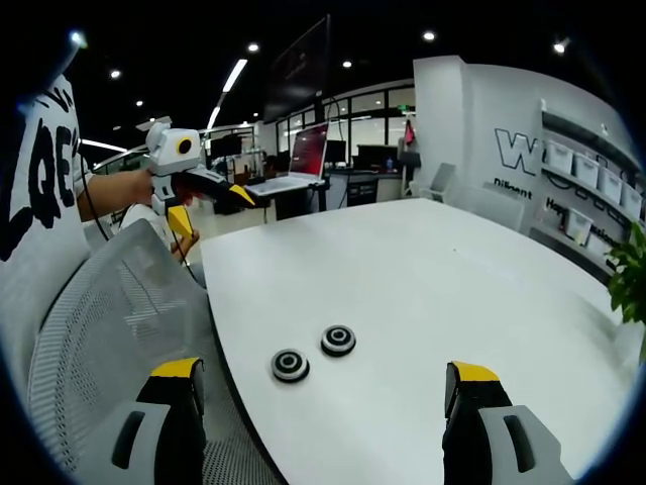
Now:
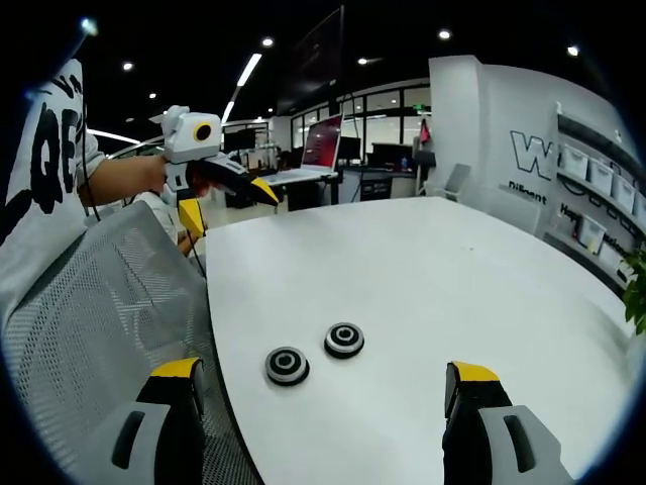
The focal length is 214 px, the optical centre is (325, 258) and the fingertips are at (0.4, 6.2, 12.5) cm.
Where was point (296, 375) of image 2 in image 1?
[298, 373]
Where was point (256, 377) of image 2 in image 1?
[263, 375]
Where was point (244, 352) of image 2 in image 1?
[250, 354]
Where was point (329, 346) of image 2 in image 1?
[325, 346]
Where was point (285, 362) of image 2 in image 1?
[288, 362]
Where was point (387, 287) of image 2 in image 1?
[375, 291]
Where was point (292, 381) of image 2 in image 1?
[295, 378]
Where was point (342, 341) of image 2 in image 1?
[336, 341]
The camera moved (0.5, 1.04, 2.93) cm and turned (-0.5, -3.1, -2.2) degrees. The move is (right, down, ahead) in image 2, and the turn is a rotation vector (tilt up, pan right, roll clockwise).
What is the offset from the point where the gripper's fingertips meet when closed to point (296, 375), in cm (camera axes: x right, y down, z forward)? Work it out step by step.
In image 1: (298, 373)
Lens distortion: too large to triangulate
Depth by eye ~ 17.9 cm
Right of the camera ~ -2.7 cm
Down from the camera ~ 11.1 cm
From the fingertips = (right, down, depth) - fingertips = (-2.7, 11.1, 17.9) - (0.4, 6.2, 12.5) = (-3.1, 4.9, 5.4) cm
Would closing now pinch that exact spot? no
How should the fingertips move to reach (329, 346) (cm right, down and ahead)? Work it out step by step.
In image 1: (325, 346)
Lens distortion: small
With the camera's turn undone = (325, 346) rotated by (0.5, 3.1, 2.2) degrees = (333, 344)
Shift in x = 333 - 329 = 4 px, too small to triangulate
Depth by eye ~ 21.6 cm
Right of the camera ~ 0.5 cm
Down from the camera ~ 9.4 cm
From the fingertips = (right, down, depth) - fingertips = (0.5, 9.4, 21.6) - (0.4, 6.2, 12.5) = (0.1, 3.2, 9.1) cm
Would closing now pinch that exact spot? no
